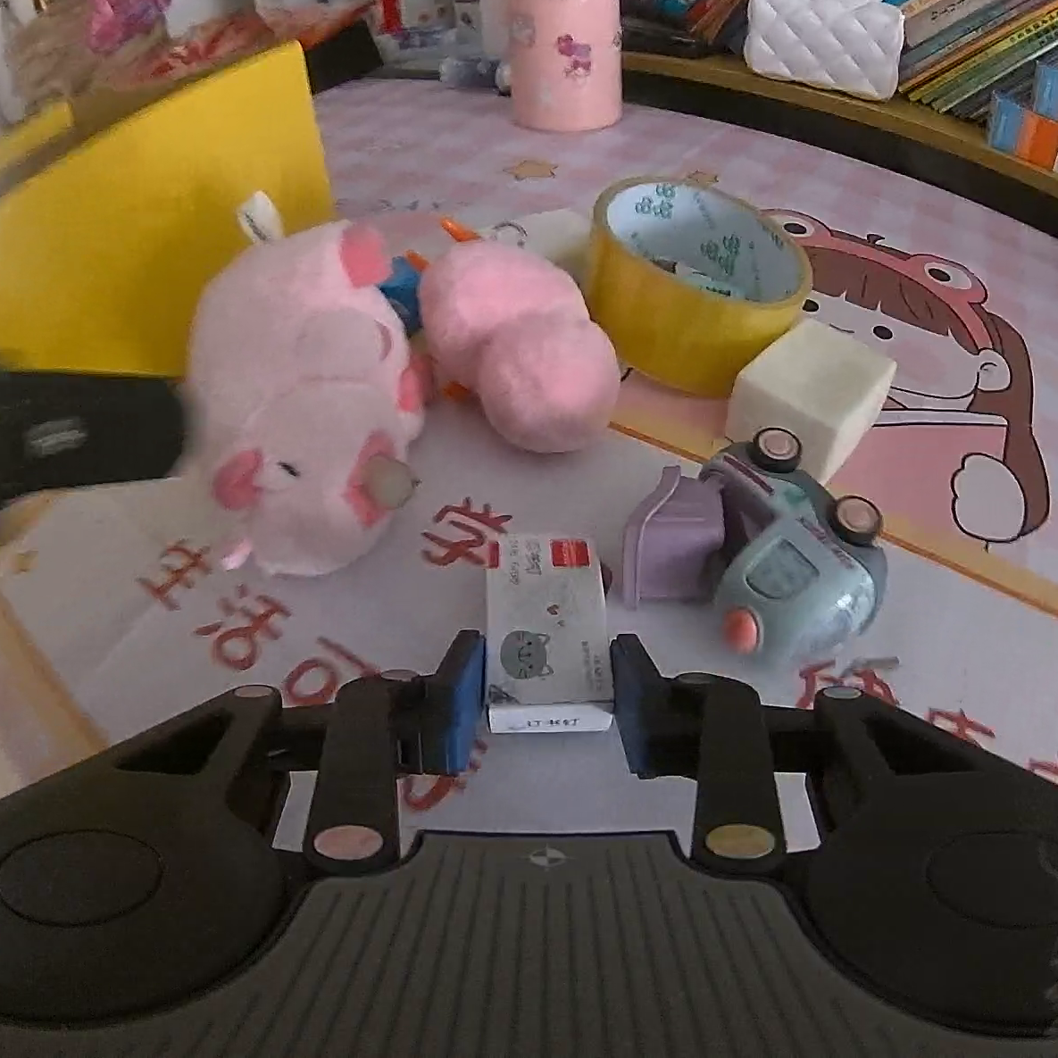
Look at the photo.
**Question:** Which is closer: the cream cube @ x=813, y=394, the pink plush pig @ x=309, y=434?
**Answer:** pink plush pig

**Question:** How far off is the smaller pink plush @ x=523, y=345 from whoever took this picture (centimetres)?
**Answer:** 19.8

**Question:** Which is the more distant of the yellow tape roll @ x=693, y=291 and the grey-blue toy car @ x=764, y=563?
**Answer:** yellow tape roll

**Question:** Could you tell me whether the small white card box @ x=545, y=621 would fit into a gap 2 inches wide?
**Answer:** Yes.

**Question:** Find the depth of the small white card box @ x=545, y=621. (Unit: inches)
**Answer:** 5.7

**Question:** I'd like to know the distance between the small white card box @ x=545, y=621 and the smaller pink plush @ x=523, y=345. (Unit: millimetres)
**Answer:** 90

